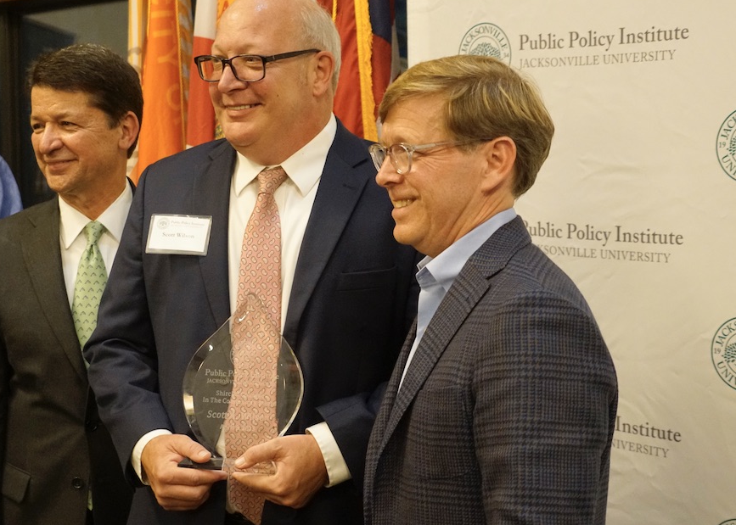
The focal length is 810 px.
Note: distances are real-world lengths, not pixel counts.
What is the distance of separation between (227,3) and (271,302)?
1.57m

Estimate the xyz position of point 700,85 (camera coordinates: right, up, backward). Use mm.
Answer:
(711, 379, -1753)

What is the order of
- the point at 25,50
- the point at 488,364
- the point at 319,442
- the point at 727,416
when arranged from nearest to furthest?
the point at 488,364
the point at 319,442
the point at 727,416
the point at 25,50

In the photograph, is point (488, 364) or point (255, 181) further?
point (255, 181)

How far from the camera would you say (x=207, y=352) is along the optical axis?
1455 millimetres

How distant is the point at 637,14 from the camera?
1.83 m

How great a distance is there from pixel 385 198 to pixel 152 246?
0.47 meters

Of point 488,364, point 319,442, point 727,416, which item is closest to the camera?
point 488,364

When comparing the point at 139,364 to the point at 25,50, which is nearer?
the point at 139,364

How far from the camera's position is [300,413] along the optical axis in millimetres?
1504

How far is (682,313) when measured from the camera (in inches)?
70.4

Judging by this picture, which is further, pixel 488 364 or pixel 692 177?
pixel 692 177

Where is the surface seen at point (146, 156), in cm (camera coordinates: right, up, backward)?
(-78, 37, -284)

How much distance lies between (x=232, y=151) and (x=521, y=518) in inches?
39.4

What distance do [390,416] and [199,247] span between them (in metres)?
0.56

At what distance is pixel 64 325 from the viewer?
1.83m

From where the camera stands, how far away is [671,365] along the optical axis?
180cm

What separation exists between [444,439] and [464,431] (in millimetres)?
33

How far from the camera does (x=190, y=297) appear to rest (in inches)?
61.3

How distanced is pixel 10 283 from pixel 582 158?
137cm

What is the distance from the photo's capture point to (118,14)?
13.5ft

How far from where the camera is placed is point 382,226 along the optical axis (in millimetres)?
1596

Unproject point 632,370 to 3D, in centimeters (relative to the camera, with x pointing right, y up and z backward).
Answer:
(60, -25, -186)
